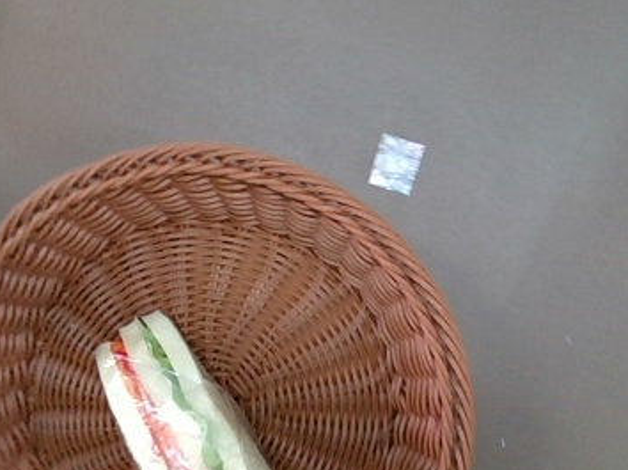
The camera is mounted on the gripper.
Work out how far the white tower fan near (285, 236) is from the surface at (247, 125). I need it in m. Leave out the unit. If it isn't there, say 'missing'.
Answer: missing
Give a pixel on the round reddish-brown basket, and its distance along the optical axis in m. If it isn't there, say 'missing'.
Answer: (373, 329), 0.400 m
I want to know how far the surface at (552, 329) is from the camera. I need it in m. Leave out the unit.
Answer: 0.410
Quick check: how far is the sandwich near (192, 454) from the surface at (23, 213) in m? Leave out the unit. If it isn't there, say 'missing'.
Answer: 0.157
Where along the depth axis is the surface at (353, 62), counting from the camera in m? Leave out the unit.
Answer: 0.414
